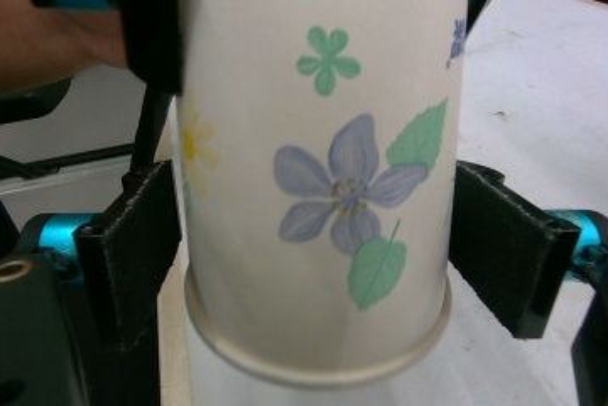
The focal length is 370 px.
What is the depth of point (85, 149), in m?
1.566
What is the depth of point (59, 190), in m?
1.373
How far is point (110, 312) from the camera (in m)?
0.073
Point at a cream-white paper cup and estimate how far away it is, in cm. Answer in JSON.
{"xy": [320, 104], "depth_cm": 6.3}
